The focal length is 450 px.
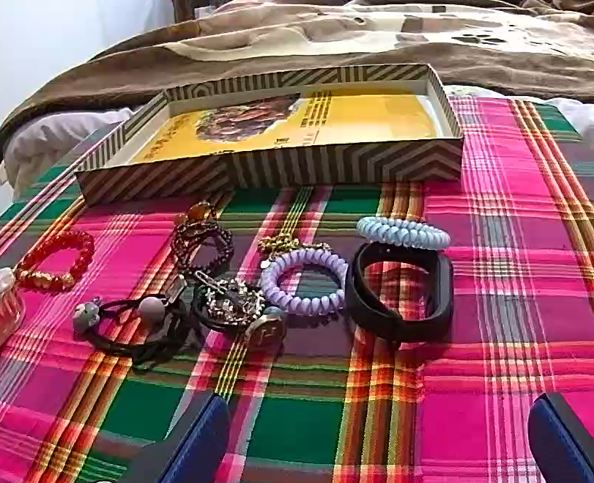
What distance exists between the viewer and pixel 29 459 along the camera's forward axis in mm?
177

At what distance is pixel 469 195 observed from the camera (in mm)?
308

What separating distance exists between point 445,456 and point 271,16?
130.5 centimetres

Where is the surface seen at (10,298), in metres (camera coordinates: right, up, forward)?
(-0.192, -0.032, 0.254)

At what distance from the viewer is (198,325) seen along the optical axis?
0.786 feet

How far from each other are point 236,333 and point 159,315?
48mm

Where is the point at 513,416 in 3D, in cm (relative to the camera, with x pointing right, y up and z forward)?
(8.9, -7.3, 16.3)

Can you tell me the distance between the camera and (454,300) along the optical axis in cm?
22.5

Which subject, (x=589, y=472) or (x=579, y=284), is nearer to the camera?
(x=589, y=472)

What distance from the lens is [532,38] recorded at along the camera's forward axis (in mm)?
1034

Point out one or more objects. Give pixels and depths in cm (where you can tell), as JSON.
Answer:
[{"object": "brown blanket", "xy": [379, 39], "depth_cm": 98.6}, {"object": "coiled lilac hair tie", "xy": [305, 281]}, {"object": "black band", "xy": [401, 295]}, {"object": "bed", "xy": [452, 68]}]

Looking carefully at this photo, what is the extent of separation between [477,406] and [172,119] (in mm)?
496

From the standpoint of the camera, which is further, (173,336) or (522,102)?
(522,102)

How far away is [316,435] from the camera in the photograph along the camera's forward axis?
174 mm

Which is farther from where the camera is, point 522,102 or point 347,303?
point 522,102

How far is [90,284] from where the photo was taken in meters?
0.288

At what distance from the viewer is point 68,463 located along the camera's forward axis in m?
0.175
